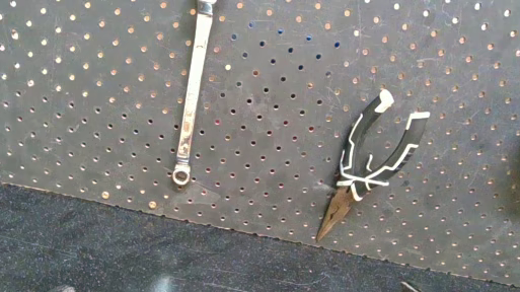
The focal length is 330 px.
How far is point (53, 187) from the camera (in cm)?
36.2
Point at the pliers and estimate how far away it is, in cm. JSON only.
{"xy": [360, 178], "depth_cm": 31.1}
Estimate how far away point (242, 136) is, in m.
0.328
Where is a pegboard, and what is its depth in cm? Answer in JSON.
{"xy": [51, 77], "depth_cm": 31.3}
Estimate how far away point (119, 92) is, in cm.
31.6
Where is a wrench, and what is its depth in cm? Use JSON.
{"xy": [177, 172], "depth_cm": 34.7}
